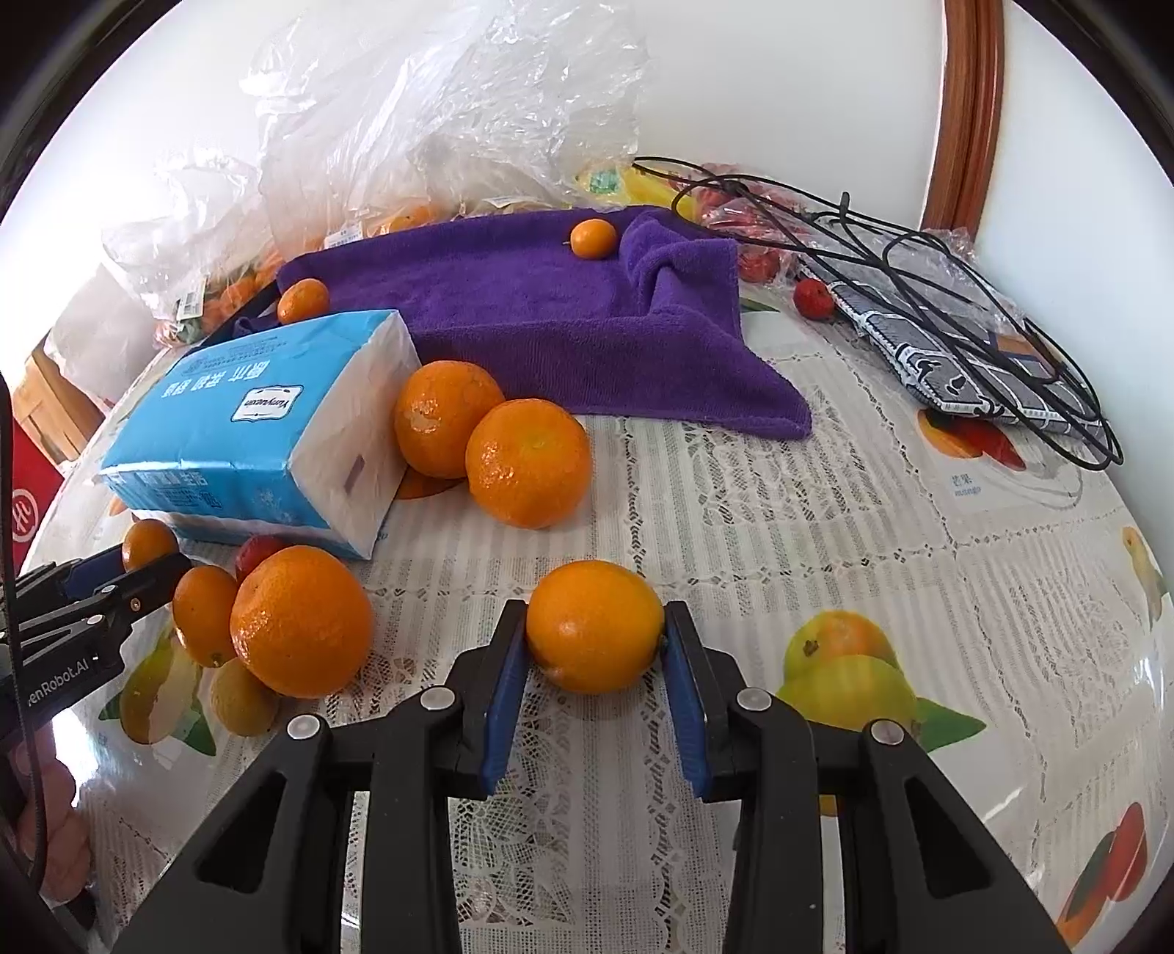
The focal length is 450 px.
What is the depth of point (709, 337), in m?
0.167
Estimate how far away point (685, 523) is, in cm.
15.1
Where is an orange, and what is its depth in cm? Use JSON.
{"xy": [527, 459], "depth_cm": 13.3}
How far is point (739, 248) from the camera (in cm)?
27.0
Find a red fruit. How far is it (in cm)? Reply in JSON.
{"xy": [254, 551], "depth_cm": 12.3}
